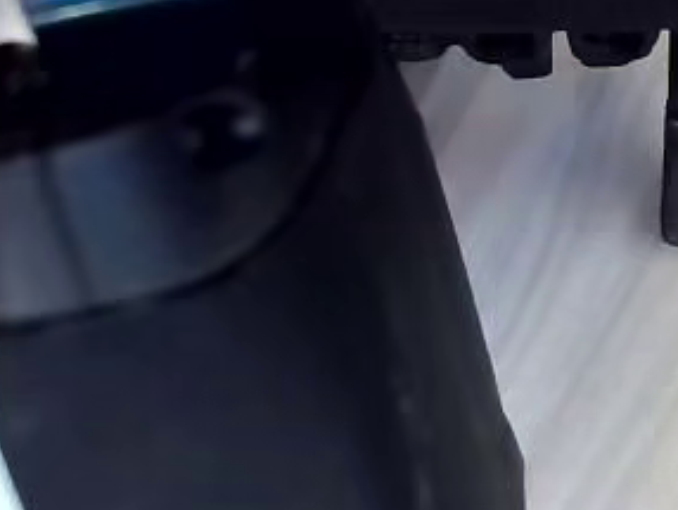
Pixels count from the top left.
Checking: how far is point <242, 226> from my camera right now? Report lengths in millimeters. The camera is 52 mm from point <242, 226>.
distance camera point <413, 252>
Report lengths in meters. Estimated at 0.061 m.
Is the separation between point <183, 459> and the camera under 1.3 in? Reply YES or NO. NO.
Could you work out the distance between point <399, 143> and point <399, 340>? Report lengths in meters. About 0.016 m, straight-line.
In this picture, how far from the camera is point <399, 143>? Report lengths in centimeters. 6.0 cm from the camera.
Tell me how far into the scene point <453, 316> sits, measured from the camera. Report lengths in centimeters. Around 6.6 cm.
